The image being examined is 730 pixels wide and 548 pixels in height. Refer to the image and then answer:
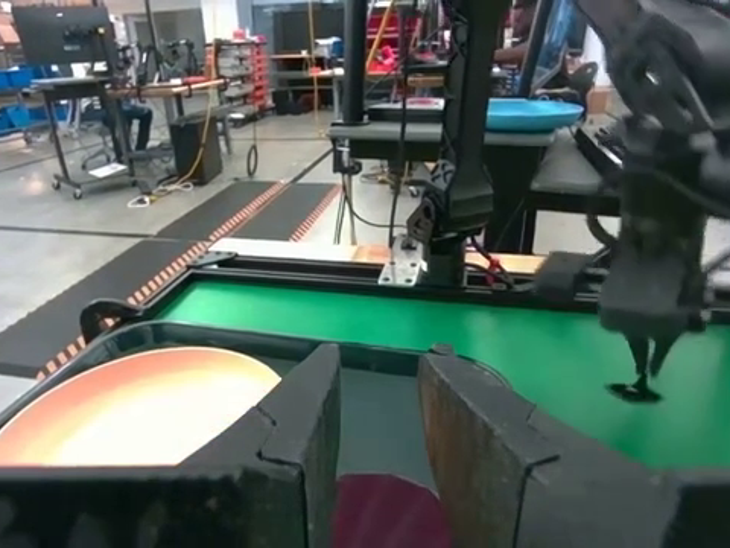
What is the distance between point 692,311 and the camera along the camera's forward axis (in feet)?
1.158

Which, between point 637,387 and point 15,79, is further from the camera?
point 15,79

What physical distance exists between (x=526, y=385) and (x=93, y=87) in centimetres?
430.3

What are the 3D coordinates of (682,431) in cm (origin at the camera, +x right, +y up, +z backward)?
(26.8, -13.4, -43.0)

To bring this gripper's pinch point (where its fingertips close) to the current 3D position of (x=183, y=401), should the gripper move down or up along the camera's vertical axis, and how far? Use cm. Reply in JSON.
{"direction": "down", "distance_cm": 10.1}

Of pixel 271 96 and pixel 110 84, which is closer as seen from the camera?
pixel 110 84

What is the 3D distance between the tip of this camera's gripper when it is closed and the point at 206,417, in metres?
0.374

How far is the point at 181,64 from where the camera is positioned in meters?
4.596

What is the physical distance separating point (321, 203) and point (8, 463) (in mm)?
3231

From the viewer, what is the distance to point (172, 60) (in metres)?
4.493

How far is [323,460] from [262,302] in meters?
0.593

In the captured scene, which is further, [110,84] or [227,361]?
[110,84]

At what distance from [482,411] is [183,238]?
3.165 m

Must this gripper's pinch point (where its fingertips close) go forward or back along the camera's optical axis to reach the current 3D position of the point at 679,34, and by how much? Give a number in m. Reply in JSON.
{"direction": "forward", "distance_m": 0.209}

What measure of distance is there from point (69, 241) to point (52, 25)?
1728 mm

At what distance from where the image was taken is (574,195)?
90.6cm

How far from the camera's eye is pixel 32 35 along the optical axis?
3.421 meters

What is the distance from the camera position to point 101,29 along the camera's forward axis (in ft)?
12.150

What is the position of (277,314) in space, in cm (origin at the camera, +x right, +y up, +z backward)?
(-11.3, -5.1, -62.3)

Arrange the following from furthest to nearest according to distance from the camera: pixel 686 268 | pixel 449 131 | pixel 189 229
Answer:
pixel 189 229 → pixel 449 131 → pixel 686 268

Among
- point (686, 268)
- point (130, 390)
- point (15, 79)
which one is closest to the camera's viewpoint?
point (686, 268)

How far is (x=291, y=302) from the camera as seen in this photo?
651 millimetres

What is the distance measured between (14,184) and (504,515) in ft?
17.637

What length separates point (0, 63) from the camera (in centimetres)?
463.4

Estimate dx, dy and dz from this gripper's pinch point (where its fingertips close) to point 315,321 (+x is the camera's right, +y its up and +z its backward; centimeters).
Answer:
(-6.5, -3.9, -49.5)

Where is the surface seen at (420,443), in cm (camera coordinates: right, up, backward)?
(4.6, -14.4, -42.1)

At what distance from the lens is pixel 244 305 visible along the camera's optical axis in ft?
2.117
